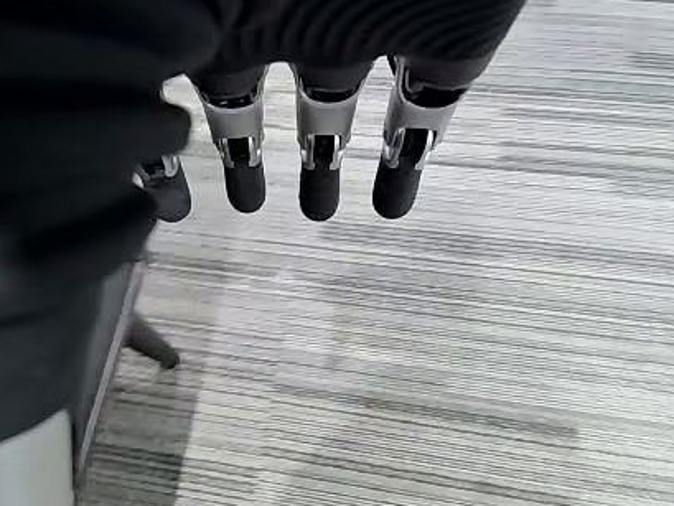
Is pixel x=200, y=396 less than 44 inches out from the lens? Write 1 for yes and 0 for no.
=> 1
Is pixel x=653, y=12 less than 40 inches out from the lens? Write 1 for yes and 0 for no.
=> 1
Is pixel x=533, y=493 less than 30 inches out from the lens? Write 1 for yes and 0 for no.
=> 1
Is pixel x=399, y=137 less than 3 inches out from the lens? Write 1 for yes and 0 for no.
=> 0
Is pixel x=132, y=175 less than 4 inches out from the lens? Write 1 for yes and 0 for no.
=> 1
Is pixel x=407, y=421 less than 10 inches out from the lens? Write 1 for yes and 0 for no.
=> 0
